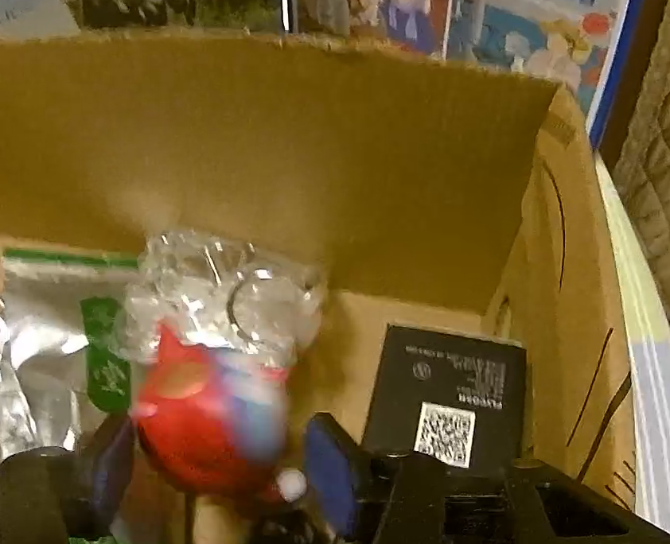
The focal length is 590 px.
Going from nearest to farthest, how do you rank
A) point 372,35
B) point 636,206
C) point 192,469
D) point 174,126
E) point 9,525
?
point 9,525 < point 192,469 < point 174,126 < point 372,35 < point 636,206

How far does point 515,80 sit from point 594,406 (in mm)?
105

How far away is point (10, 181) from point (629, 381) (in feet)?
0.86

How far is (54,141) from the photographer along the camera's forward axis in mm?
225

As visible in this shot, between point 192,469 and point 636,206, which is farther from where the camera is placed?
point 636,206

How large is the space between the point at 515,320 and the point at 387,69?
0.09 m

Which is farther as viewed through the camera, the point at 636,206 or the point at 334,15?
the point at 636,206

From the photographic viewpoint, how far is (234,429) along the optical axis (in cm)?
12.0

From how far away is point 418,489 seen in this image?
0.276 ft

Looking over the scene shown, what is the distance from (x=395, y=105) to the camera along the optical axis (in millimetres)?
189

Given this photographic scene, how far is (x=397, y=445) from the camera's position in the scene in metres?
0.15

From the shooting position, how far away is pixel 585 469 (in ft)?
0.35

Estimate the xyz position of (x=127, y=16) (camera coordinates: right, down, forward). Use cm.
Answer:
(-11.1, -14.6, 30.0)

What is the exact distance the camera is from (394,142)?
201mm

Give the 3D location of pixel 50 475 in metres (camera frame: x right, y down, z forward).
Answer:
(-0.045, 0.033, 0.084)

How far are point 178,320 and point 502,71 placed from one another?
0.462 feet

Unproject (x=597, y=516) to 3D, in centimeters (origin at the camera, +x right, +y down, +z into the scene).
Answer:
(3.9, 3.4, 7.5)

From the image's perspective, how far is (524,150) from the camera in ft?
0.63

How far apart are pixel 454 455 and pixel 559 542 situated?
0.265 ft

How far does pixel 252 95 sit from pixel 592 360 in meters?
0.14

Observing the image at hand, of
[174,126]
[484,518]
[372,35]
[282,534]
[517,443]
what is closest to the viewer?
[484,518]

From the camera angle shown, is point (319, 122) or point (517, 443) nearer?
point (517, 443)

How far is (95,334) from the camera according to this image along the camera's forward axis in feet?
0.69
